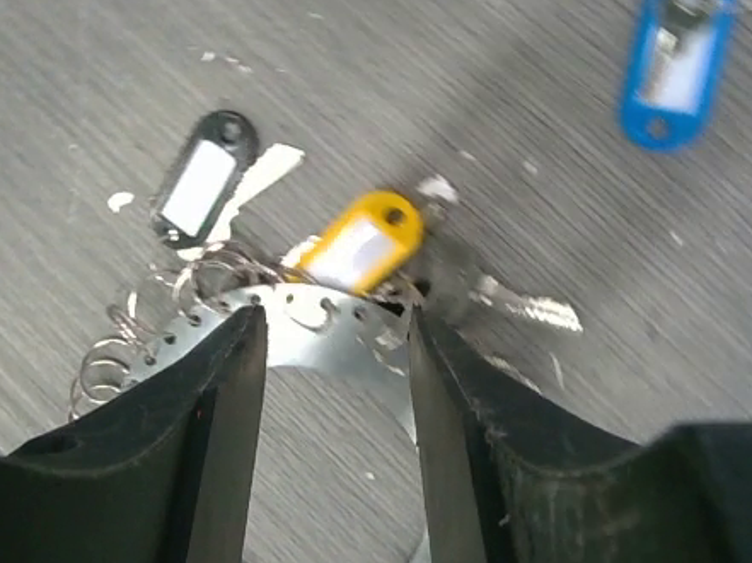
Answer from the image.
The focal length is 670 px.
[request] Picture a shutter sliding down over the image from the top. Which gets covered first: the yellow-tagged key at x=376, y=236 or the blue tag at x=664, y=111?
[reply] the blue tag
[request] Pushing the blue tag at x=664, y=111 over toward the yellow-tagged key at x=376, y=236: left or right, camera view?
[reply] left
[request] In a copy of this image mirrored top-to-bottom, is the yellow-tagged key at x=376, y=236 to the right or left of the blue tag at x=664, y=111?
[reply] left
